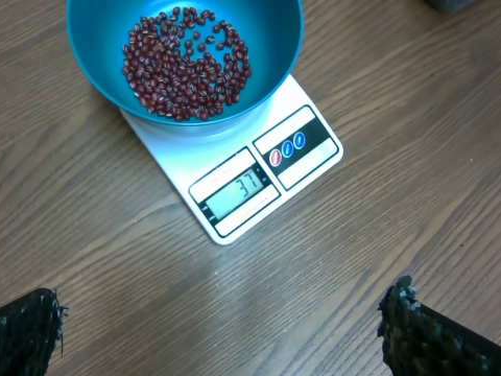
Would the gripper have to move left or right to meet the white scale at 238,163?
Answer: right
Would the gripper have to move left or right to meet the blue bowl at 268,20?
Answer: right
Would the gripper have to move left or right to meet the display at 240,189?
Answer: right
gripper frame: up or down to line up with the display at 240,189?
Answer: down
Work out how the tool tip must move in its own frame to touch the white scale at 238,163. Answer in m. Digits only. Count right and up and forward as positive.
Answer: 0.012, -0.042, 0.214
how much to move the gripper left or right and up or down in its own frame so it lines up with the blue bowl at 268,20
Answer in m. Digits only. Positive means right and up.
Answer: 0.037, 0.074
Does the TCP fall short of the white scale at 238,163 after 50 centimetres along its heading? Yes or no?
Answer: No.
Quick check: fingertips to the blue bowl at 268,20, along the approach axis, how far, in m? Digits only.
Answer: 0.245
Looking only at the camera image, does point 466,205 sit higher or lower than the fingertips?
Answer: Higher.
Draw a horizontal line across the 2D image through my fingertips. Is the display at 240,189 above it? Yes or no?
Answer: Yes.
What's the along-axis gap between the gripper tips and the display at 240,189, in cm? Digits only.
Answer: 20.3
